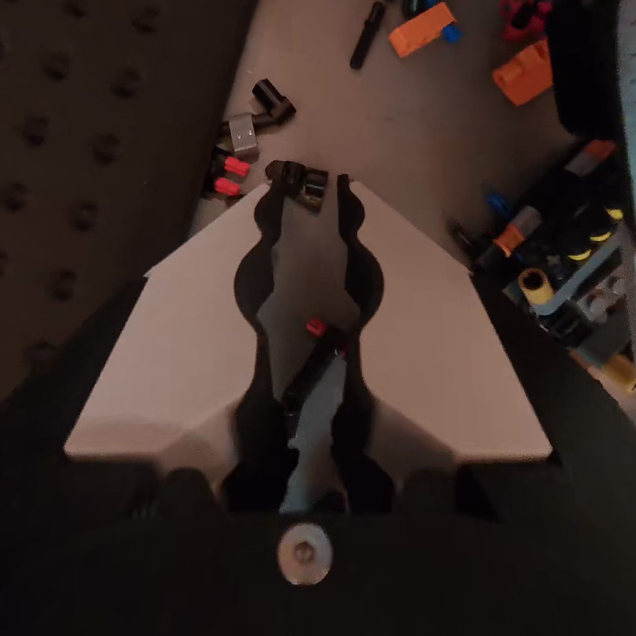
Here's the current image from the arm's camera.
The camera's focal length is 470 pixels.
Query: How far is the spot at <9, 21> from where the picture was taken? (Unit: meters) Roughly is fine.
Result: 0.13 meters.
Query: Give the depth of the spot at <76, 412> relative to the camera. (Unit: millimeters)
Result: 71 millimeters.
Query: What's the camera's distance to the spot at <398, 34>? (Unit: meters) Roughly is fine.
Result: 0.15 meters.
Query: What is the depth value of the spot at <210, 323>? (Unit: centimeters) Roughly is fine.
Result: 8 centimeters.
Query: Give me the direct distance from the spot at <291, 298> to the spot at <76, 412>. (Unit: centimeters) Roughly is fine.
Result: 10 centimeters.
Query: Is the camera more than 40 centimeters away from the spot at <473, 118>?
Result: Nope.
